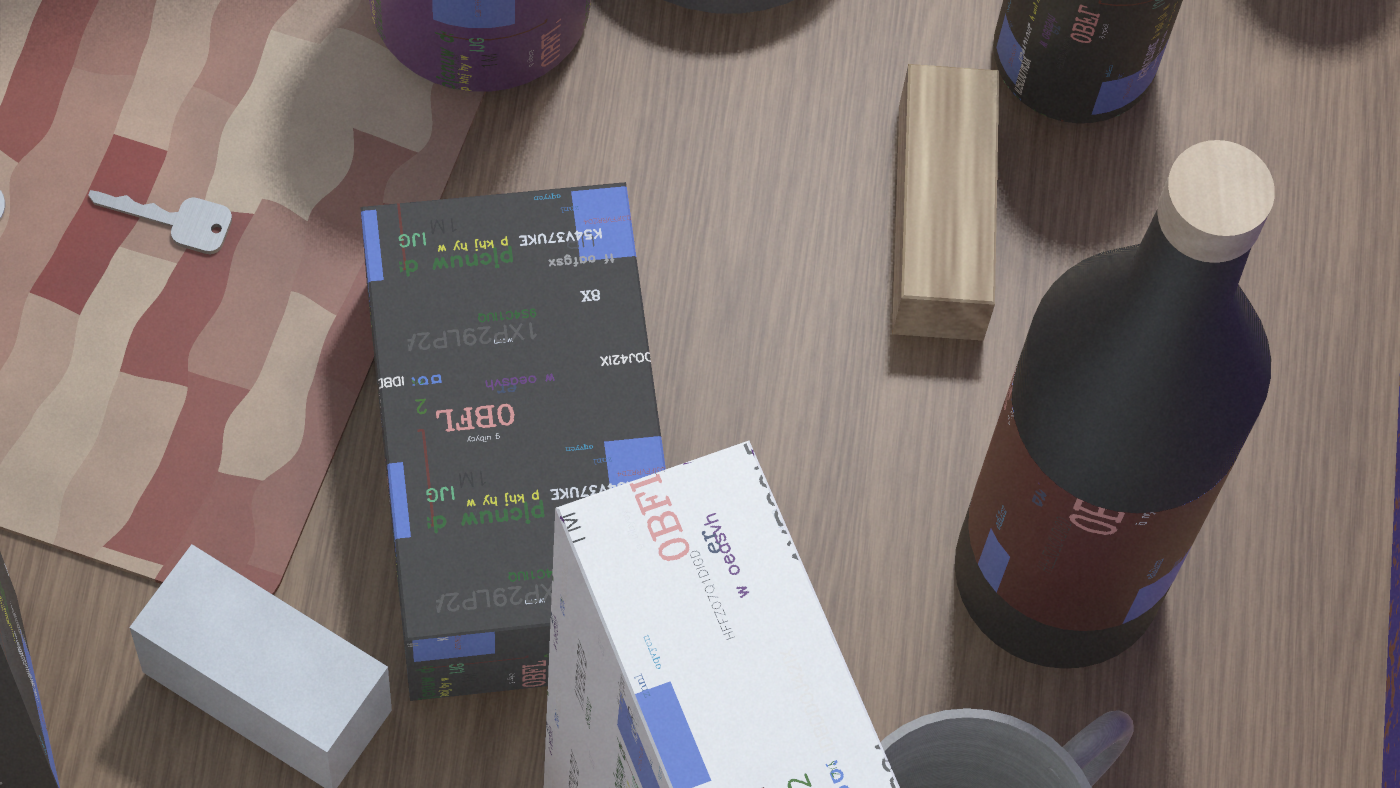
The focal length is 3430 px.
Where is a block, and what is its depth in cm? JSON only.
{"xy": [946, 202], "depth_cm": 125.2}
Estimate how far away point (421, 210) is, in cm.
120.1
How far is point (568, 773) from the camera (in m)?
1.108
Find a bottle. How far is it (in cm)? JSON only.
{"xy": [1121, 423], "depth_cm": 103.7}
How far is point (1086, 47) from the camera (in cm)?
124.7
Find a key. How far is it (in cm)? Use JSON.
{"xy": [182, 222], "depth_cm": 126.2}
